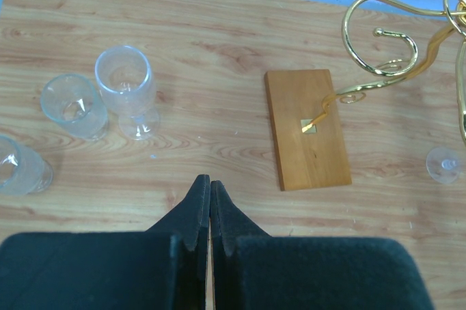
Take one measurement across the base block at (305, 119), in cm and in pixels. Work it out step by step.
Actual size ≈ 21.0 cm
Opposite edges: (298, 70), (316, 187)
Size in the image = √((316 − 298)² + (187 − 70)²) = 118 px
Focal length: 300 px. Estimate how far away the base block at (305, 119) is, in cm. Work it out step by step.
Distance from the camera = focal length × actual size / size in the image = 300 × 21.0 / 118 = 53.4 cm
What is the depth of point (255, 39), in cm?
55.5
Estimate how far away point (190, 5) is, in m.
0.56
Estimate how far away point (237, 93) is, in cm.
52.4
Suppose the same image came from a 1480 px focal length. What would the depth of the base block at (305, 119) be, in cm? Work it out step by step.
Distance from the camera = focal length × actual size / size in the image = 1480 × 21.0 / 118 = 263.4 cm
